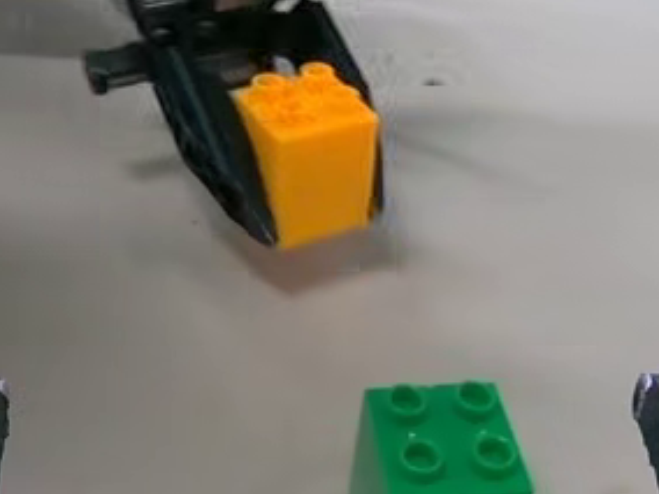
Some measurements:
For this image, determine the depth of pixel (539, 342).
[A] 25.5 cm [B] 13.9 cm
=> [A] 25.5 cm
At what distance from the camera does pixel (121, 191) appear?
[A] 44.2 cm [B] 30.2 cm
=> [B] 30.2 cm
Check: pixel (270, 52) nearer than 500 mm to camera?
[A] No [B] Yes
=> [B] Yes
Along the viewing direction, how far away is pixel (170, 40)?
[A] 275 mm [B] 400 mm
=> [A] 275 mm
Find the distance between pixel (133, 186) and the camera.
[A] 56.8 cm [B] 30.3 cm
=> [B] 30.3 cm
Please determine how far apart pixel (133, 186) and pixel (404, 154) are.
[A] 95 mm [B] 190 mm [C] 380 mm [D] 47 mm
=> [A] 95 mm
